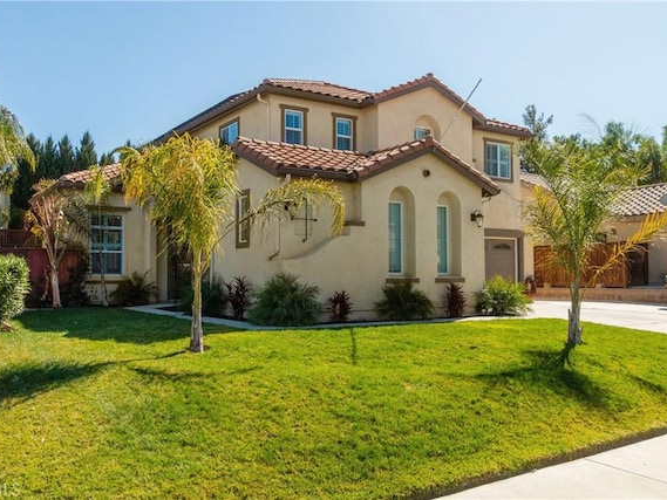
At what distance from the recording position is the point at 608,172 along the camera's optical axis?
1138cm

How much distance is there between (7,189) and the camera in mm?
30545

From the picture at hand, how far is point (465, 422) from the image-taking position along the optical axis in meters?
7.25

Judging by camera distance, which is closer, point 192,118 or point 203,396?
point 203,396

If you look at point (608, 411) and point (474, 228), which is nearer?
point (608, 411)

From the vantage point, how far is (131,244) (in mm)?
19630

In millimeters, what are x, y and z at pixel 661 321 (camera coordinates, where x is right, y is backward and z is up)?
(9549, -16677, -2081)

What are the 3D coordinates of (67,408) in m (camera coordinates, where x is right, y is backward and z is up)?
(-3.16, -6.65, -1.88)

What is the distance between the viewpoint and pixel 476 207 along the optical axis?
16.9 metres

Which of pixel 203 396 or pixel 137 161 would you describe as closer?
pixel 203 396

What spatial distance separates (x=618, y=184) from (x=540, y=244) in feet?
6.16

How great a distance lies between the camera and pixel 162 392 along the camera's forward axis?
23.6 ft

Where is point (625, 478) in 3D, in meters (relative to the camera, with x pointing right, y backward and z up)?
(3.21, -6.29, -2.51)

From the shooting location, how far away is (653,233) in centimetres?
1158

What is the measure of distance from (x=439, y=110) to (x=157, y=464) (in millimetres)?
18264

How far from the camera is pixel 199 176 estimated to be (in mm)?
8975

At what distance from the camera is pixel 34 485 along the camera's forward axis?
5.17 meters

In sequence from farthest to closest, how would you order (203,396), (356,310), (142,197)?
1. (356,310)
2. (142,197)
3. (203,396)

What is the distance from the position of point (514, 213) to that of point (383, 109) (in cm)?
821

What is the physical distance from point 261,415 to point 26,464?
252 cm

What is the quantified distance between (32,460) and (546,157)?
33.5 ft

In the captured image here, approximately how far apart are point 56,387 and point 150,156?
4.00 metres

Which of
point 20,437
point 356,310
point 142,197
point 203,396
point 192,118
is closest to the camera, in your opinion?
point 20,437
